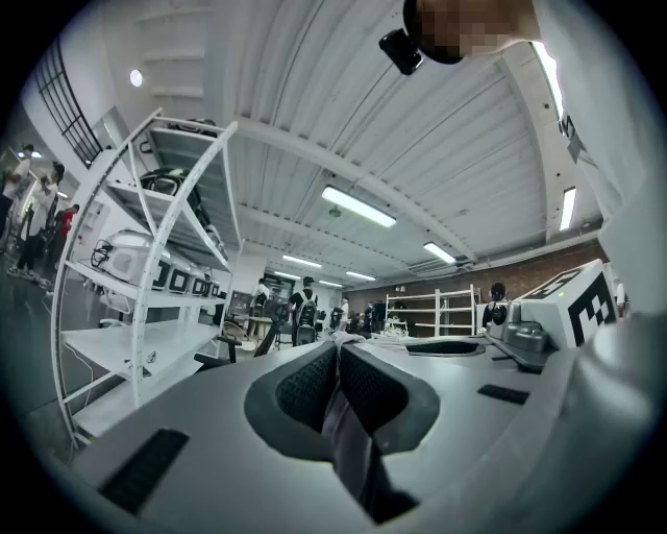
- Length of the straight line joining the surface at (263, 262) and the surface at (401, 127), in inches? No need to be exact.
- 220 in.
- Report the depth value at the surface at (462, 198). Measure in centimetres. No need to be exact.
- 191 cm.
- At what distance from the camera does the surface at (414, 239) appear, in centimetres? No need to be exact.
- 328 cm.
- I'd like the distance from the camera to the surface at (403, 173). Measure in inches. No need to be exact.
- 71 in.
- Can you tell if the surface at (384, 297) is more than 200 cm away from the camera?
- Yes.
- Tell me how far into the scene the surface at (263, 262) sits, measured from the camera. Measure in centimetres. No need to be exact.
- 553 cm.
